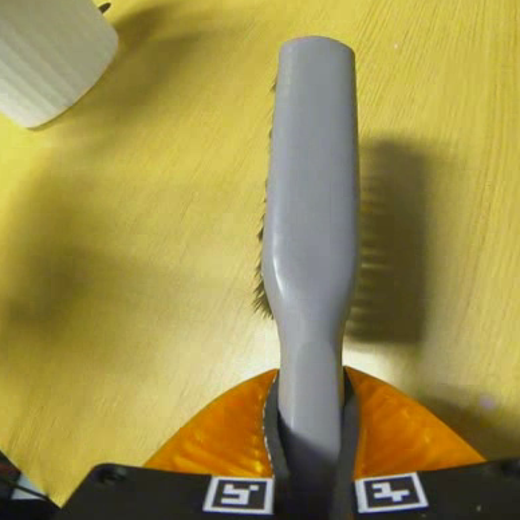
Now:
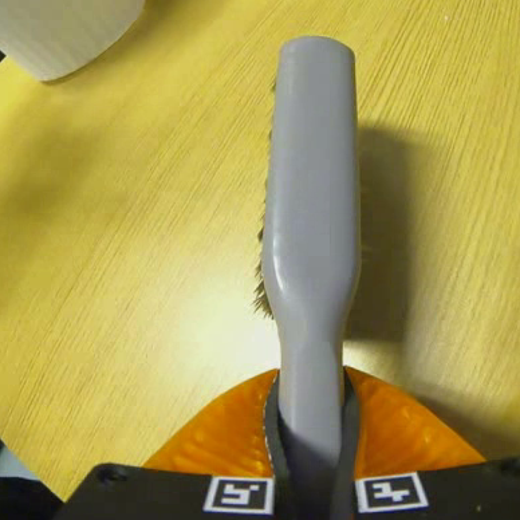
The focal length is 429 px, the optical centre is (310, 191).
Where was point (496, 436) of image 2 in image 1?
[497, 439]
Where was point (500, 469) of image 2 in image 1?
on the gripper
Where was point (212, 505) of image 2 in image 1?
on the gripper
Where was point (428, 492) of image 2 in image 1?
on the gripper
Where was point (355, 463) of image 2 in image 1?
on the gripper
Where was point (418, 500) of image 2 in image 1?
on the gripper
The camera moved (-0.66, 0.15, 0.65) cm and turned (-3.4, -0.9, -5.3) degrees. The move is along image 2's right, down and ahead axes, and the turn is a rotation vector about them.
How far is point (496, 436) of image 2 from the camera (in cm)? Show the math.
Match in image 1: (497, 439)
Lens distortion: too large to triangulate
Depth ≈ 13.0 cm
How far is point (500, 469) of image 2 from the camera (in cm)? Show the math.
Match in image 1: it moves with the camera, so can't triangulate
Depth ≈ 6.7 cm
